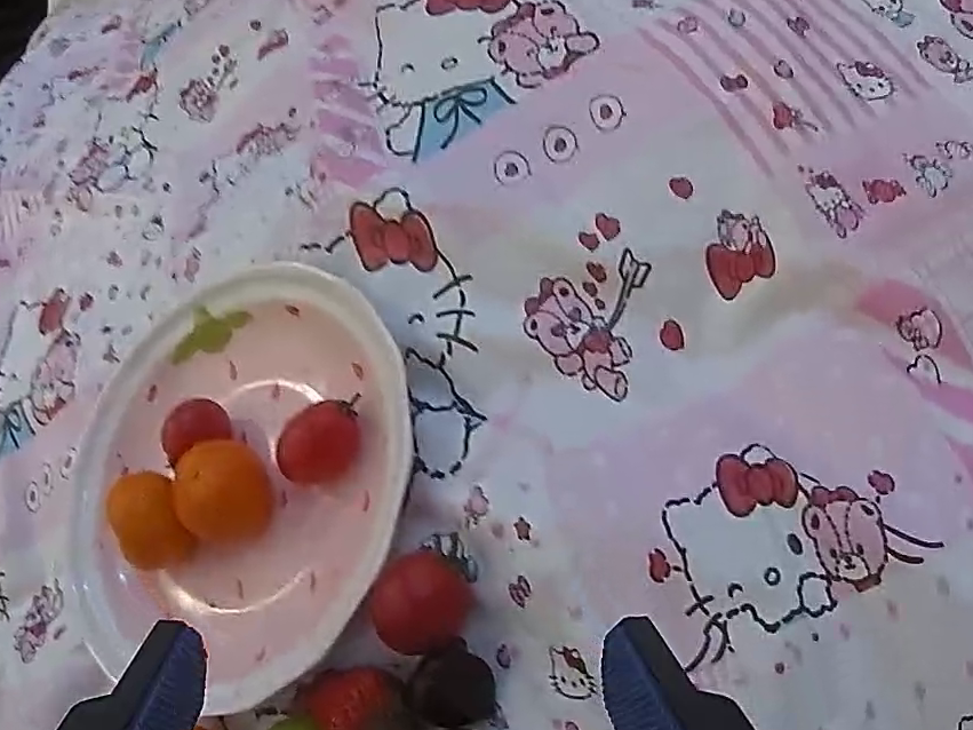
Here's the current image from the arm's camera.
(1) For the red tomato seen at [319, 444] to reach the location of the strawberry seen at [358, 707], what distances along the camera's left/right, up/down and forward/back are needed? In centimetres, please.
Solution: right 1.8 cm, down 8.4 cm, back 5.6 cm
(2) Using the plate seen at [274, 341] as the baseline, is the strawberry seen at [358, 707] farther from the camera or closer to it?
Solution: closer
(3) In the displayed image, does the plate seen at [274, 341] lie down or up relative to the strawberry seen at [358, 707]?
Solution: up
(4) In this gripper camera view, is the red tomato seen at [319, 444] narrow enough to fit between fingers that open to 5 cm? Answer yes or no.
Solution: yes
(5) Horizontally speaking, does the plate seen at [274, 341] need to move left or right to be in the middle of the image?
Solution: right
